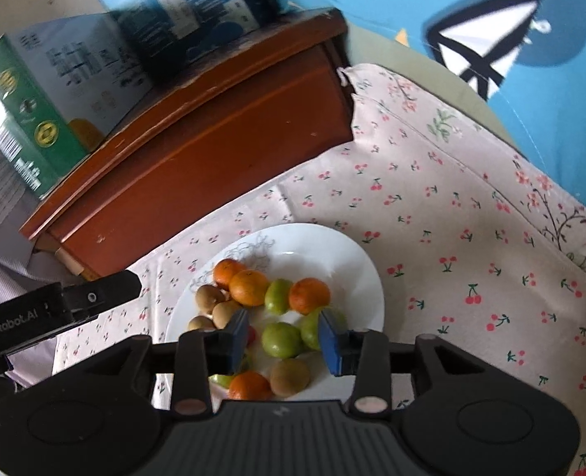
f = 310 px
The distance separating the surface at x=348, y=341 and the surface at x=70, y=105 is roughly 36.8 centimeters.
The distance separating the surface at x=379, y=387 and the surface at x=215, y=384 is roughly 19.9 centimeters.
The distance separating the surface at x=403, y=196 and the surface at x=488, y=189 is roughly 10.2 centimeters.
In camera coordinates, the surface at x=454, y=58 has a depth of 14.7 centimeters.
